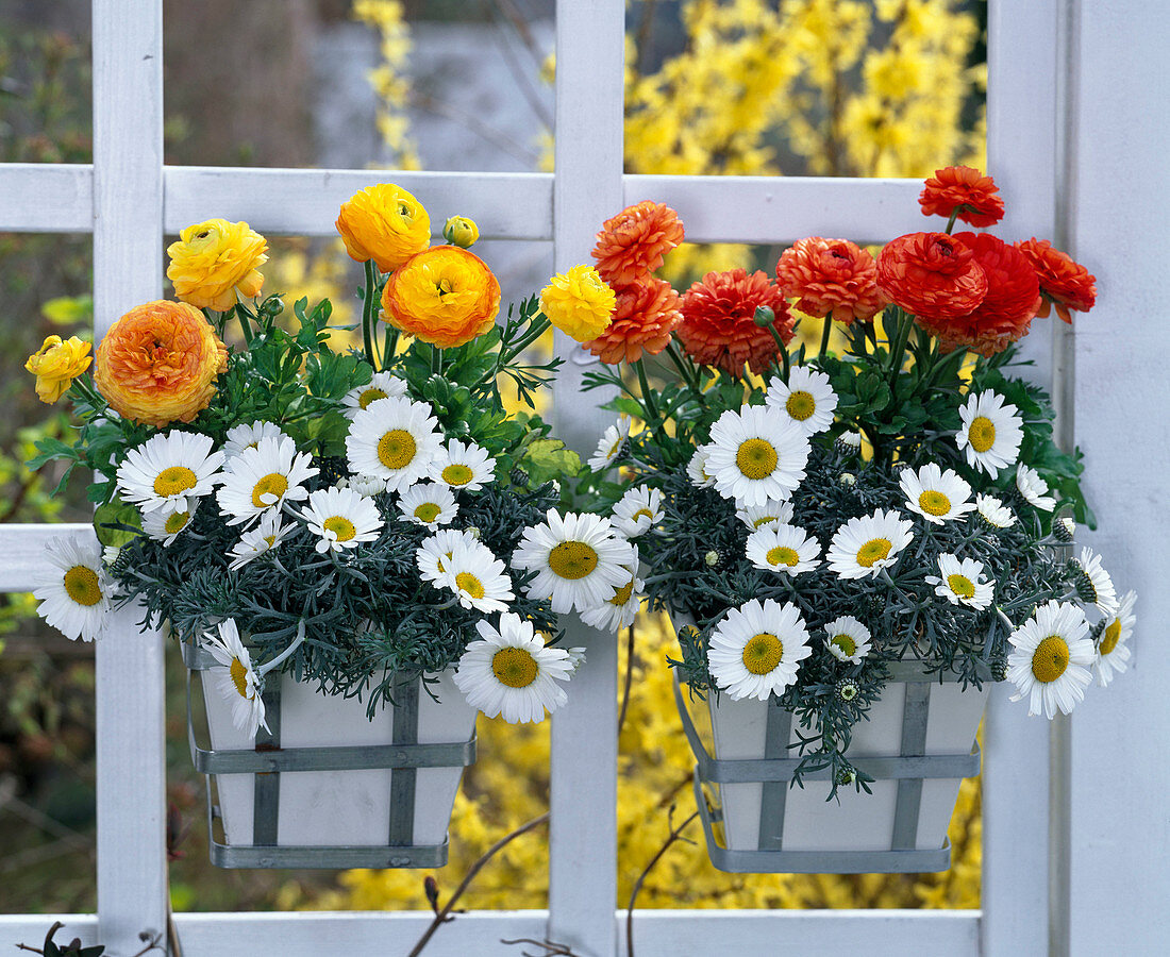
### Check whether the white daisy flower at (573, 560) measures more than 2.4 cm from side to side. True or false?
True

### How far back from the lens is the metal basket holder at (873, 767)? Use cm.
About 66.4 cm

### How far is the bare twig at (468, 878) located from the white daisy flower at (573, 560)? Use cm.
About 22.5 cm

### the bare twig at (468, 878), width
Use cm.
About 0.4 cm

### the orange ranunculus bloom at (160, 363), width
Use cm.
About 5.9 cm

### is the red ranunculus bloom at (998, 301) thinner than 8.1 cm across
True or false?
True

